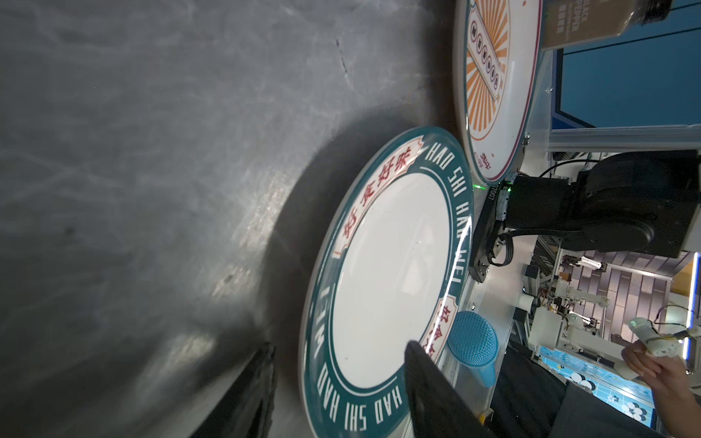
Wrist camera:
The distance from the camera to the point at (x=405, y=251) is 165 mm.
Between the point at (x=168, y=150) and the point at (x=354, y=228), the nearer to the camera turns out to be the point at (x=168, y=150).
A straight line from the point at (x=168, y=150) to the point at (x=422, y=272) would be 171 mm long.
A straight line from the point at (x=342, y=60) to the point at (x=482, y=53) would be 154 mm long.
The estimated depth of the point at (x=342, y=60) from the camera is 104 mm.
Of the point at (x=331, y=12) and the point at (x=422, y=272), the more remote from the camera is the point at (x=422, y=272).
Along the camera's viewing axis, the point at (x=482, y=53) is 198 mm out.
